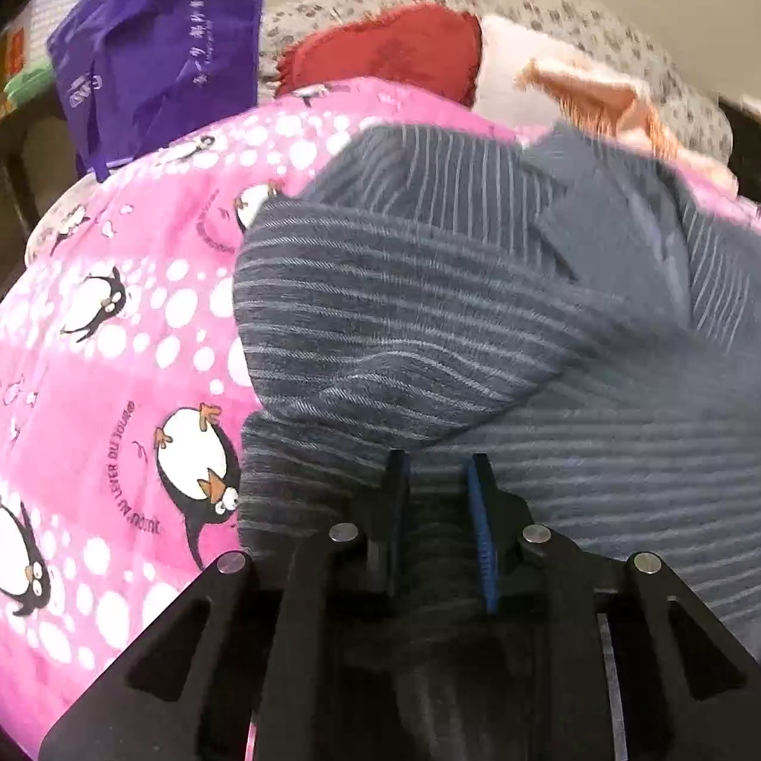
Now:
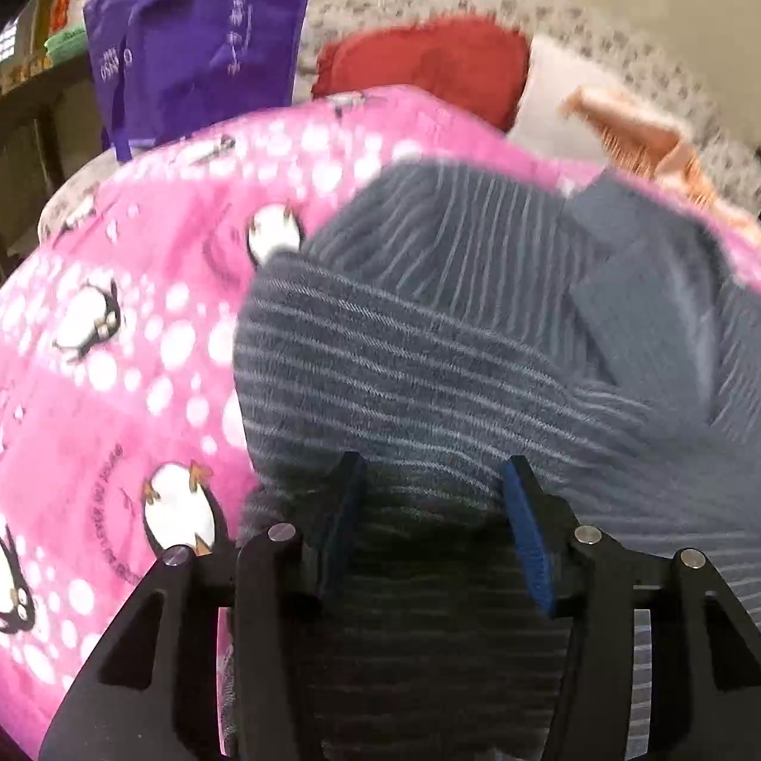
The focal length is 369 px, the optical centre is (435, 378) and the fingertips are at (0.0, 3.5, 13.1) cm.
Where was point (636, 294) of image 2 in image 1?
[598, 221]
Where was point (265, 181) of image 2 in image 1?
[247, 166]
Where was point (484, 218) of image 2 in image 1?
[443, 168]
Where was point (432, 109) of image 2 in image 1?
[392, 89]
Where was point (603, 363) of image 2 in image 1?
[574, 279]
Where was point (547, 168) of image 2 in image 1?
[506, 130]
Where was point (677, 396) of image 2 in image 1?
[648, 305]
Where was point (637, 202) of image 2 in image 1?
[593, 147]
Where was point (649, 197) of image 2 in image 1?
[600, 143]
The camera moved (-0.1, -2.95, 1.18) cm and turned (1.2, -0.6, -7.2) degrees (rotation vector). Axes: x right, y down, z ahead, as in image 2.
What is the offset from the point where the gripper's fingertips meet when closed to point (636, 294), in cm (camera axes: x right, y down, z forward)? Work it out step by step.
In image 1: (598, 221)
Lens distortion: too large to triangulate
Depth by eye ≈ 16.8 cm
Right of the camera ≈ 10.4 cm
Down from the camera ≈ -4.4 cm
Offset = (right, down, depth) - fingertips = (10.4, -4.4, 16.8) - (0.0, 3.5, 13.1) = (10.4, -7.9, 3.7) cm
If I closed now, would that point be between the fingertips? no
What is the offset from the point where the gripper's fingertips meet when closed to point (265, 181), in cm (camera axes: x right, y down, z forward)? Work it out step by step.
In image 1: (247, 166)
Lens distortion: too large to triangulate
Depth by eye ≈ 17.1 cm
Right of the camera ≈ -9.6 cm
Down from the camera ≈ -11.2 cm
Offset = (right, down, depth) - fingertips = (-9.6, -11.2, 17.1) - (0.0, 3.5, 13.1) = (-9.6, -14.7, 4.0) cm
If I closed now, would that point be between the fingertips? no
